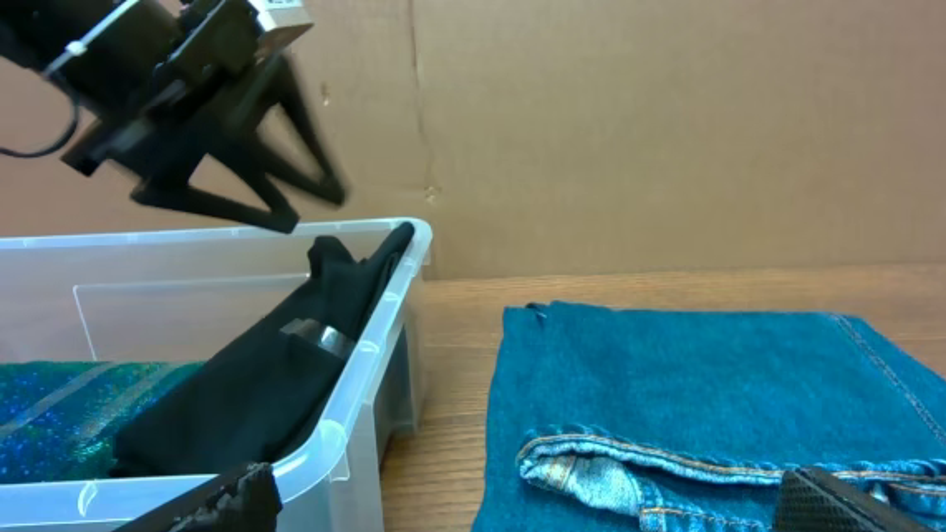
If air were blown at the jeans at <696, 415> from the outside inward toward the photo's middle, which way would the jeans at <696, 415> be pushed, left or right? left
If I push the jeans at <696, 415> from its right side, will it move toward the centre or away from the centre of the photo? toward the centre
